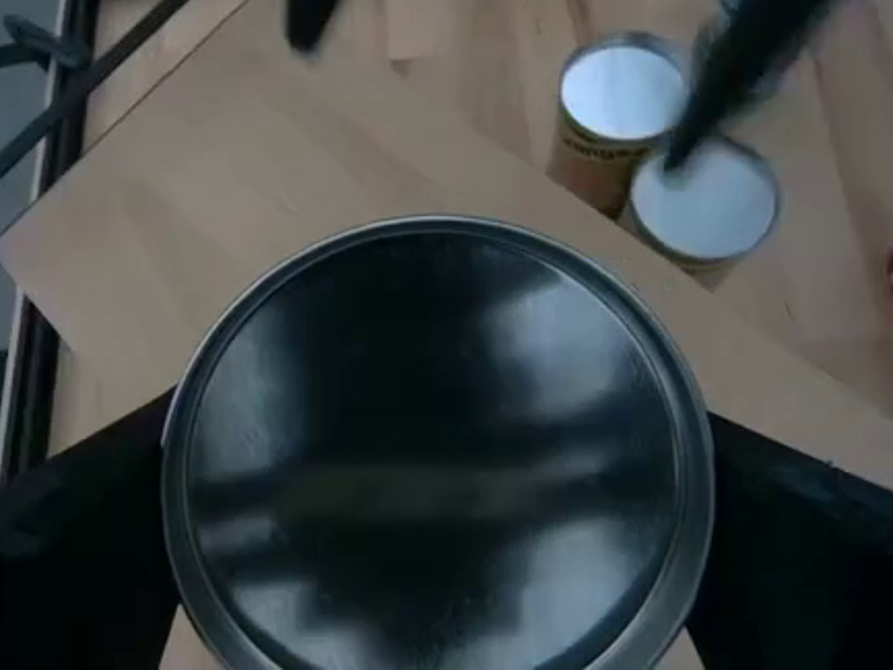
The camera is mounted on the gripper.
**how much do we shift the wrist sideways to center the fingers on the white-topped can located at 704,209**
For the white-topped can located at 704,209: 14.5 centimeters to the right.

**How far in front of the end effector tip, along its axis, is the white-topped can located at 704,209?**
21.3 centimeters in the pointing direction.

